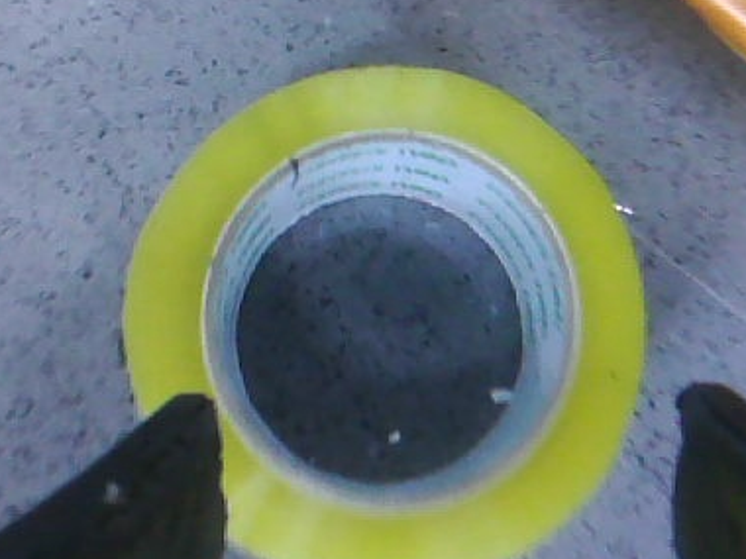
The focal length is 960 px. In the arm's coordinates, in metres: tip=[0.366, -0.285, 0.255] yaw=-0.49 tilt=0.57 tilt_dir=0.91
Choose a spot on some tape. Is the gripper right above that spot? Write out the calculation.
Tape: at (436, 140)
Spot straight below the gripper: (370, 460)
Gap right in the image: about 0.009 m
Gap up in the image: about 0.073 m
Image right, in the arm's axes = (cos(yaw), sin(yaw)) = (cos(-0.49), sin(-0.49)) = (0.882, -0.471)
Image up, in the arm's axes = (-sin(yaw), cos(yaw)) = (0.471, 0.882)
Move = gap right * image right + gap up * image up = 0.009 * (0.882, -0.471) + 0.073 * (0.471, 0.882) = (0.042, 0.060) m
New position = tip + move = (0.366, -0.285) + (0.042, 0.060) = (0.408, -0.225) m
Distance to move = sqrt(0.042^2 + 0.060^2) = 0.073 m
Lined up (within 0.02 m)? 0.073 >= 0.02, so no
